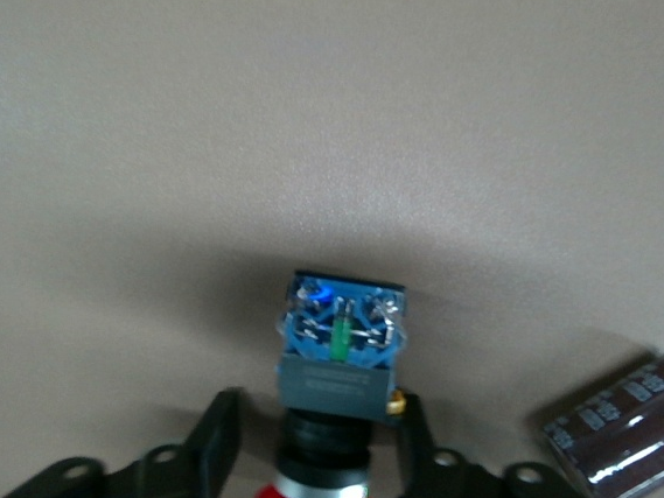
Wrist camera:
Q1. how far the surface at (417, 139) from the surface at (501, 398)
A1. I'd say 0.09 m.

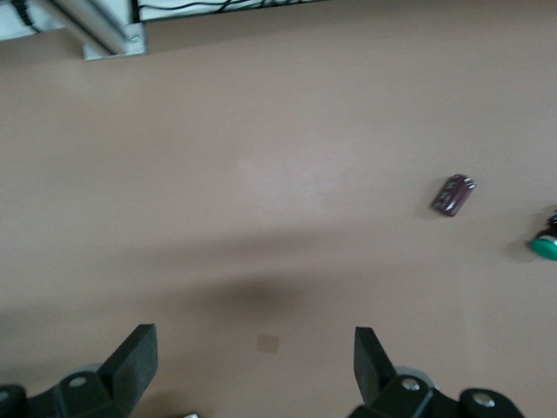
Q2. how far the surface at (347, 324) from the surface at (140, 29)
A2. I'd say 0.49 m.

